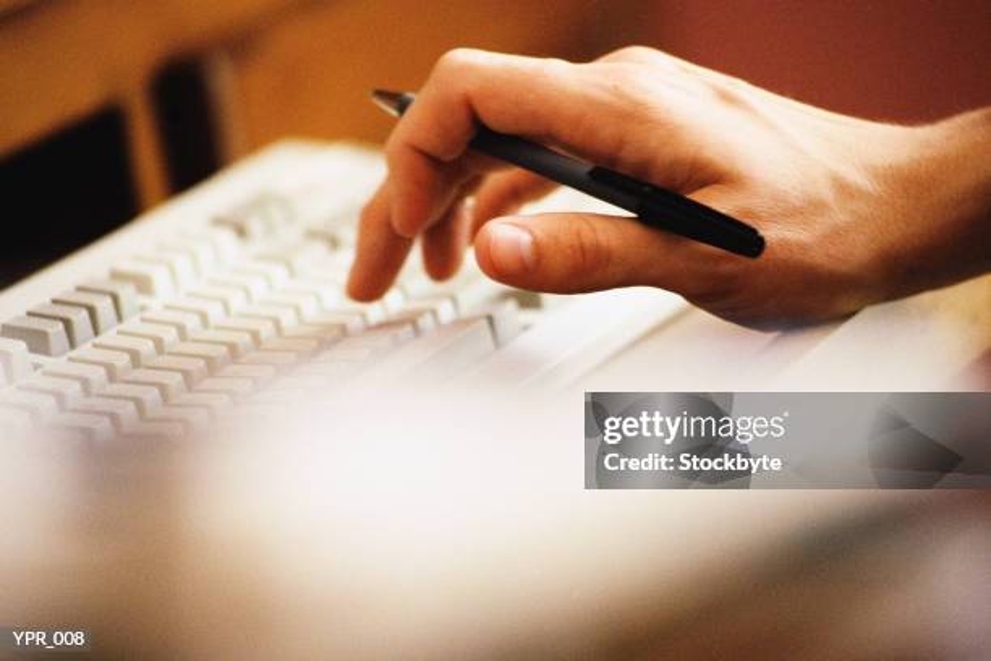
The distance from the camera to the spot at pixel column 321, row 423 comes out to 60 cm.
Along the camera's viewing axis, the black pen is 60 cm out.
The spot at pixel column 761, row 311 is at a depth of 63 cm.
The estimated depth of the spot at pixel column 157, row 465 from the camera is 58 cm.
